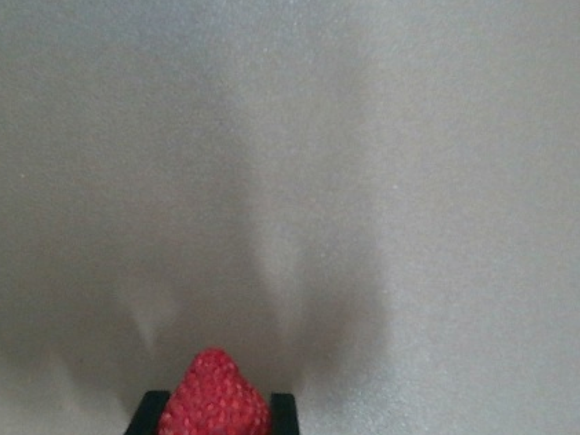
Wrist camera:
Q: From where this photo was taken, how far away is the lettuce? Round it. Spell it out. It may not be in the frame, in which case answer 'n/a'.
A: n/a
Q: Find the depth of the point at <208, 237>. Round it. Spell it out.
A: Fifteen centimetres
Q: Is the point at <6, 95> further back in the scene than the strawberry? True or false? It may not be in the frame, in which case answer 'n/a'.
A: True
